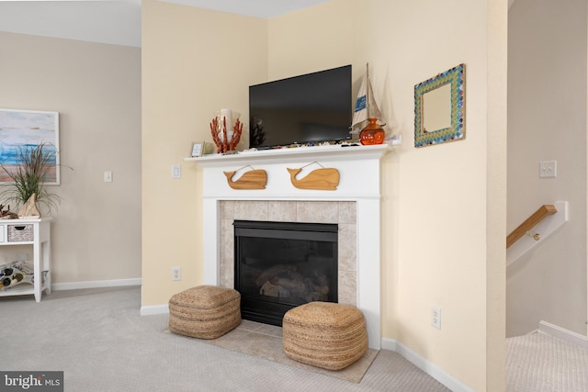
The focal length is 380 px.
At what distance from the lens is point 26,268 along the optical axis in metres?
3.71

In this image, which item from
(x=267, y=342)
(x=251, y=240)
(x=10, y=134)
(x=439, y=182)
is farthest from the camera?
(x=10, y=134)

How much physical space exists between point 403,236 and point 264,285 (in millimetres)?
1198

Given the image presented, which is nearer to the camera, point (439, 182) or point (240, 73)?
point (439, 182)

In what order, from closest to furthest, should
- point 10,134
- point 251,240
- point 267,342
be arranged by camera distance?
point 267,342 < point 251,240 < point 10,134

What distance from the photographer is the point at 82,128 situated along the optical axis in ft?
13.0

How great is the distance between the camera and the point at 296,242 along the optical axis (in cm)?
280

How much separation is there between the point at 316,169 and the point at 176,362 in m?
1.50

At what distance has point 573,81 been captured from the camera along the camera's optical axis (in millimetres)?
2498

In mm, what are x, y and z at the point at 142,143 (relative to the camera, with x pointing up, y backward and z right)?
(425, -3049, -1228)

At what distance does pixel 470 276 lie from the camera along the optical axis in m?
1.83

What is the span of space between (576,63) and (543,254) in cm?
132

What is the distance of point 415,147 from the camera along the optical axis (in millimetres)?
2229

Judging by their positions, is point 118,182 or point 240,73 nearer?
point 240,73

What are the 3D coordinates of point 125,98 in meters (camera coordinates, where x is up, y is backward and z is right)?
(1.06, -4.07, -1.83)

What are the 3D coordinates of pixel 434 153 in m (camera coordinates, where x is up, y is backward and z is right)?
(0.23, -2.08, 0.78)

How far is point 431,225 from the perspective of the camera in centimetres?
211

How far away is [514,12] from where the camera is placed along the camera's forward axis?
301cm

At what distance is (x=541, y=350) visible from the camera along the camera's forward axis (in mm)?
2363

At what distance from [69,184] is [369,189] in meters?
3.20

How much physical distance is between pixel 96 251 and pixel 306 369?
2.90 m

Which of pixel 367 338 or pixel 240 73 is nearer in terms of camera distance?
pixel 367 338

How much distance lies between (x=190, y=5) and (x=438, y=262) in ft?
9.07
